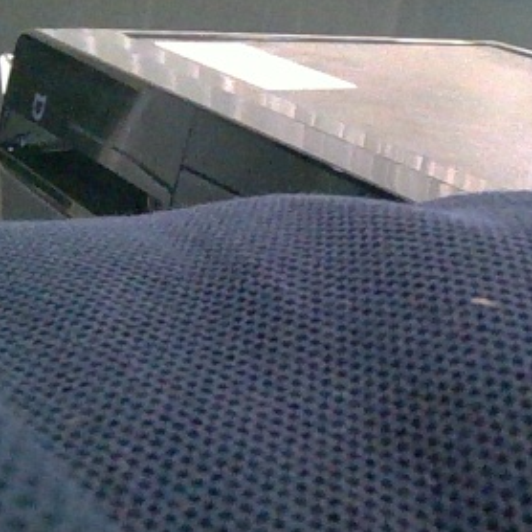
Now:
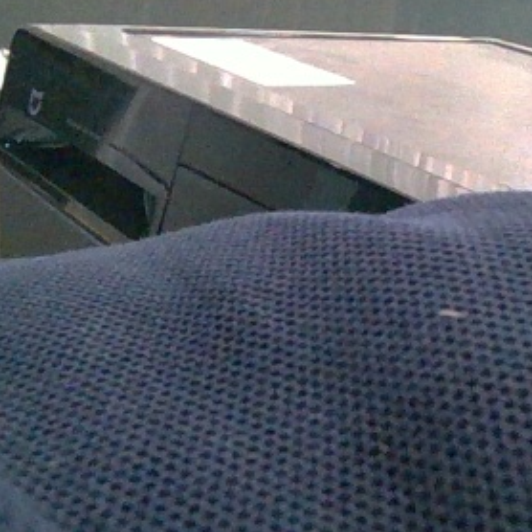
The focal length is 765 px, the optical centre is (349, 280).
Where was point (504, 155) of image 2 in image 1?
[505, 159]
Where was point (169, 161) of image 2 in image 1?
[172, 165]
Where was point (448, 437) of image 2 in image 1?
moved
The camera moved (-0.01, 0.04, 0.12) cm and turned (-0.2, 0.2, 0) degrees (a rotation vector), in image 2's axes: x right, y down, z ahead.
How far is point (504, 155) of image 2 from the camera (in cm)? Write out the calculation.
Match in image 1: (505, 159)
Lens distortion: small
With the camera's turn undone = (505, 159) rotated by (0.2, -0.2, 0) degrees = (502, 156)
Disparity in x = 502 − 504 = -2 px, too small to triangulate
Estimated depth ≈ 37.7 cm
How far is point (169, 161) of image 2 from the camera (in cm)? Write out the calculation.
Match in image 1: (172, 165)
Lens distortion: small
With the camera's turn undone = (172, 165) rotated by (0.2, -0.2, 0) degrees = (169, 162)
Disparity in y = 162 − 161 = 1 px, too small to triangulate
Estimated depth ≈ 36.1 cm
